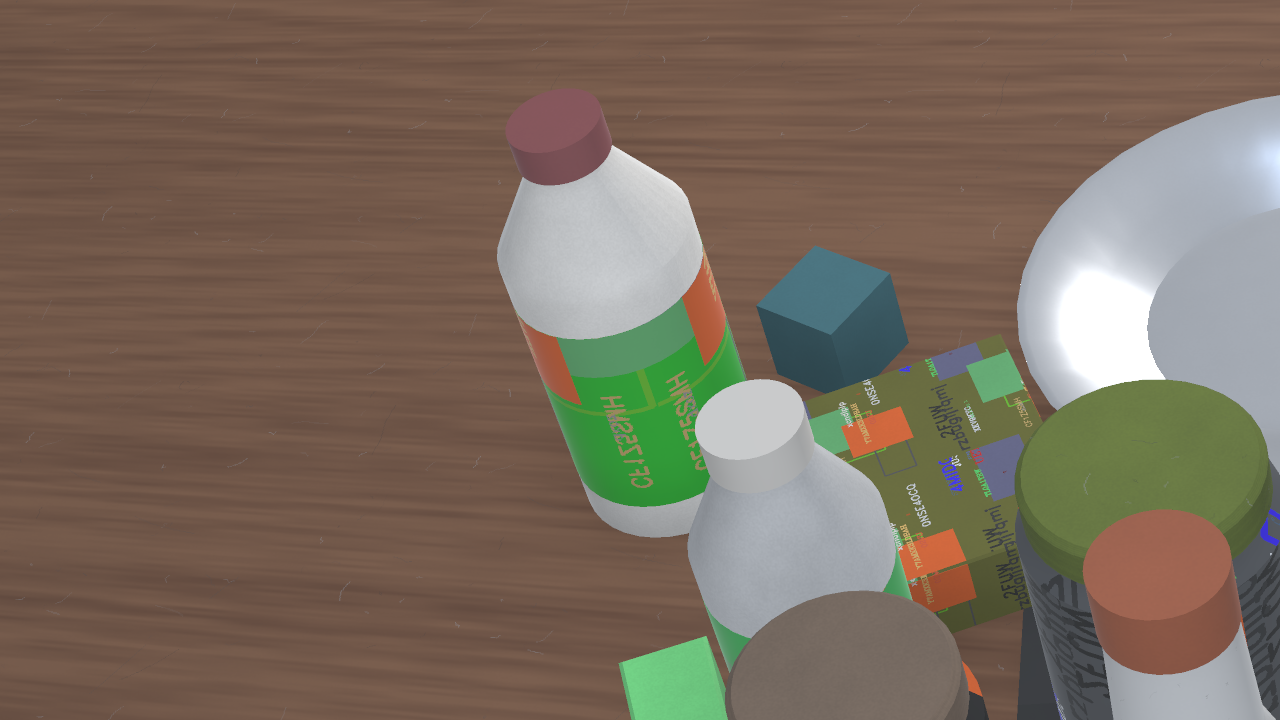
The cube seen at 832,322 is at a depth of 98 cm.
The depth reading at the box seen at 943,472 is 92 cm.
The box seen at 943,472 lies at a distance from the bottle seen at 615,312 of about 11 cm.
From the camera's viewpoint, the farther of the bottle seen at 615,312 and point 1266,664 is the bottle seen at 615,312.
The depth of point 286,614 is 100 cm.
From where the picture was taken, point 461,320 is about 108 cm away.
